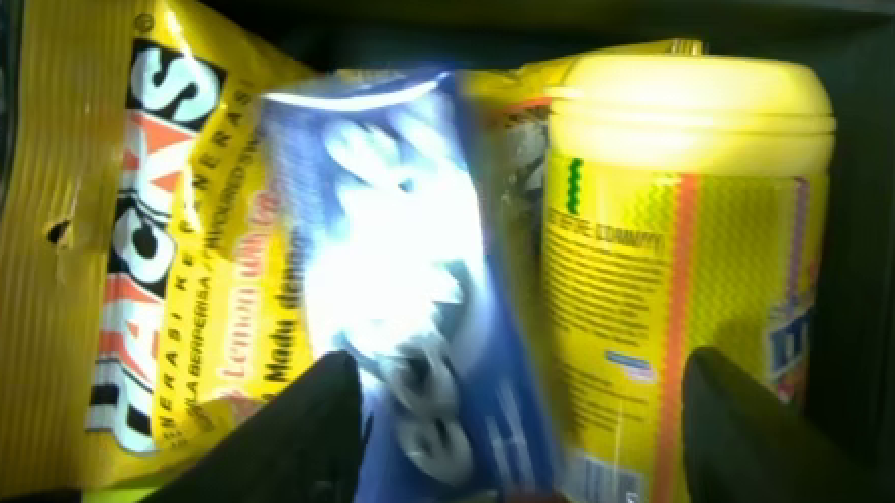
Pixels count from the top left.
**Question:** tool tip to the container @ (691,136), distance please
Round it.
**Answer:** 2 in

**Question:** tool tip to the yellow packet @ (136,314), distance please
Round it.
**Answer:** 3 in

